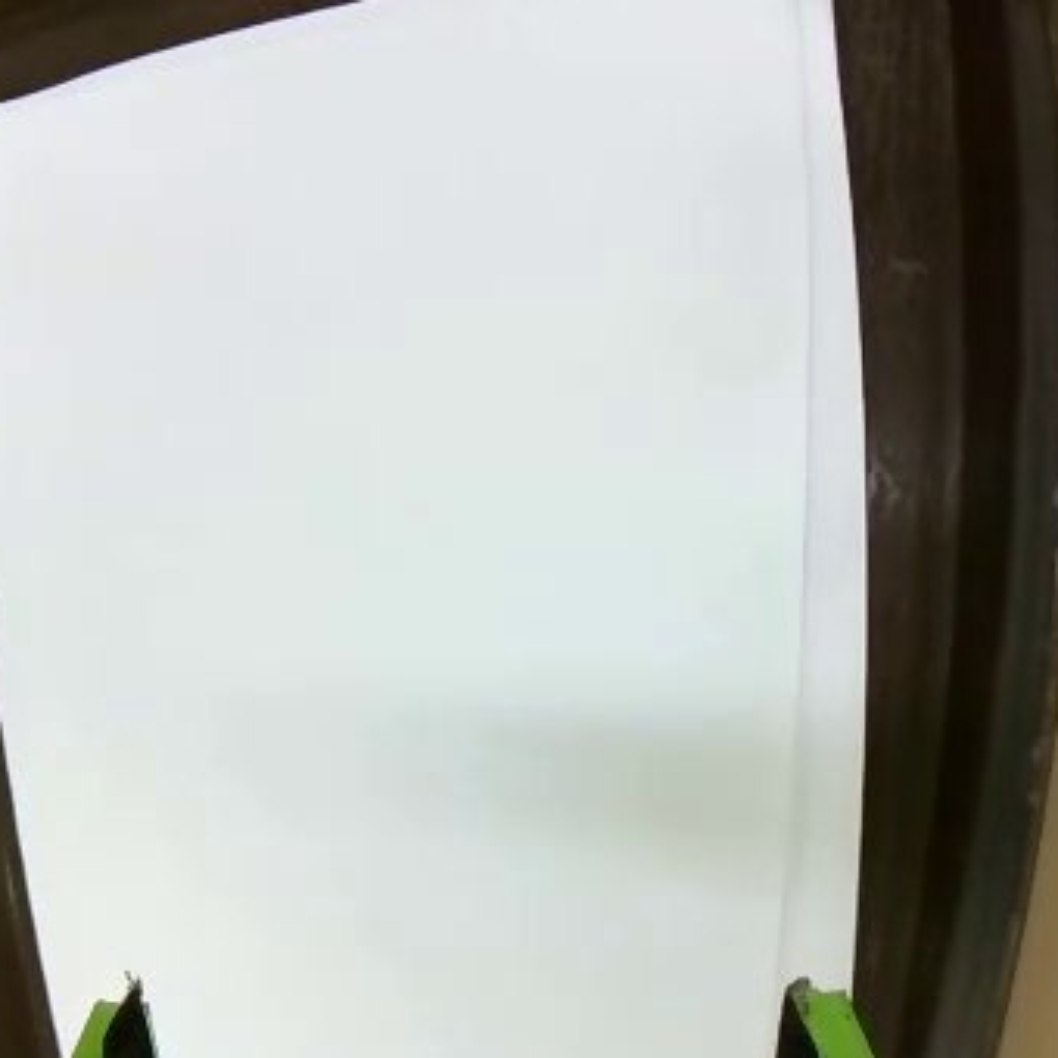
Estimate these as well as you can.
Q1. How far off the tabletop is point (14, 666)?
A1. It's 0.0 cm up.

